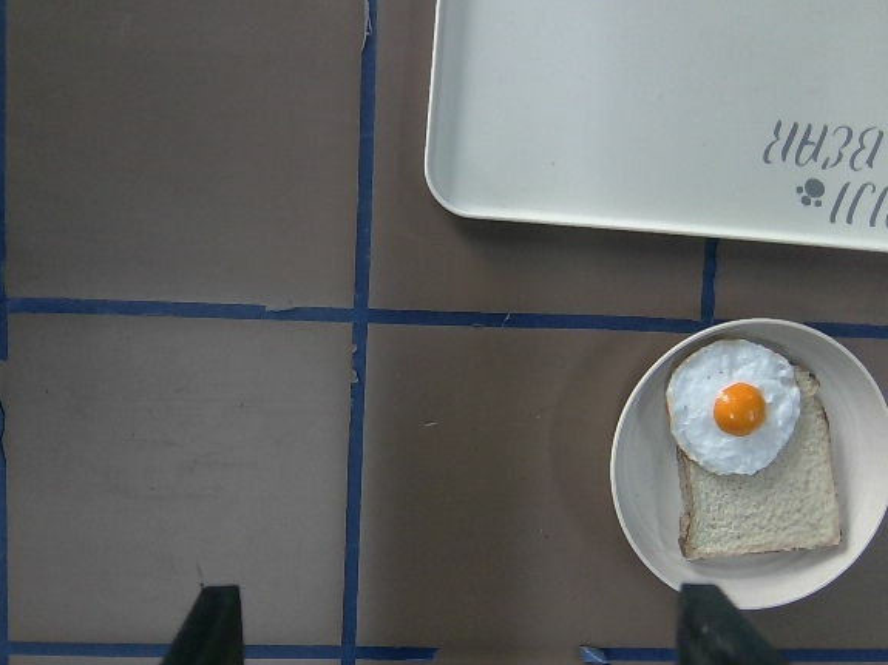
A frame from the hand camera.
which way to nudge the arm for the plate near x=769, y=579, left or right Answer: Confirmed: right.
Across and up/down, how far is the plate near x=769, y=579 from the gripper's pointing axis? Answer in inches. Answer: Go 9.8in right and 5.6in down.
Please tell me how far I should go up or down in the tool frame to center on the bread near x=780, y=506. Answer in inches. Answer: The gripper should go 3.5in down.
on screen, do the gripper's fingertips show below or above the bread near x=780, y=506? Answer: The gripper's fingertips appear below the bread near x=780, y=506 in the image.
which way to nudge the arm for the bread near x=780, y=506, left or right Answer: Confirmed: right.
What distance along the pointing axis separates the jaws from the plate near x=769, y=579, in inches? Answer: Roughly 12.9in ahead of the tips.
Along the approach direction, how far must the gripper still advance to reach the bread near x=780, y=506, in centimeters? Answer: 32.5cm ahead.
